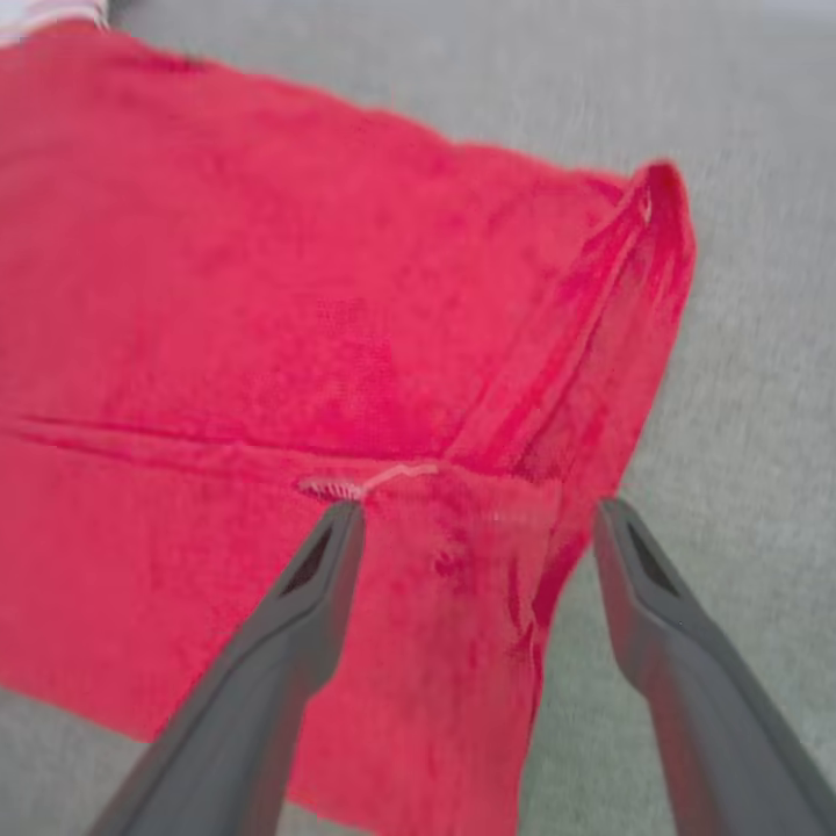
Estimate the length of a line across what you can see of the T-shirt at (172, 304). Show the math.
Physical size ≈ 24.3 cm
Endpoints: (59, 705), (239, 71)
Size in the image = √((239 - 59)² + (705 - 71)²) = 659 px
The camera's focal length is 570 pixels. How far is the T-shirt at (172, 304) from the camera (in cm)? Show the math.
Distance = focal length · physical size / size in the image = 570 · 24.3 / 659 = 21.0 cm
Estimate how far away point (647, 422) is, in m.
0.184
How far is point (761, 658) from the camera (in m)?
0.161
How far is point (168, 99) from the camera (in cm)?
23.3
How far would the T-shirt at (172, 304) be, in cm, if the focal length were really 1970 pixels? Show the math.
Distance = focal length · physical size / size in the image = 1970 · 24.3 / 659 = 72.6 cm
